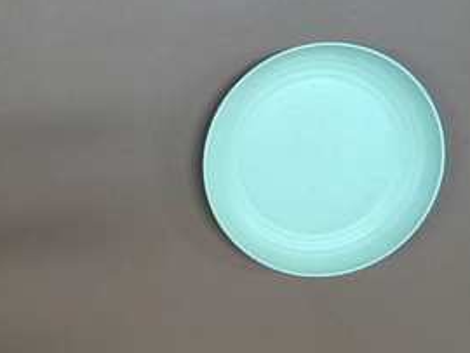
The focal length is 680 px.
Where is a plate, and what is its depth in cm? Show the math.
Position in the image: (326, 139)
Edges: (204, 159), (444, 159)
Size in the image = 444 - 204 = 240 px
True size ≈ 22.5 cm
Depth = focal length · true size / size in the image = 680 · 22.5 / 240 = 63.8 cm
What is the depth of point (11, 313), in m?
0.698
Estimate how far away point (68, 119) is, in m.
0.650
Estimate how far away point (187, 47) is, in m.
0.632
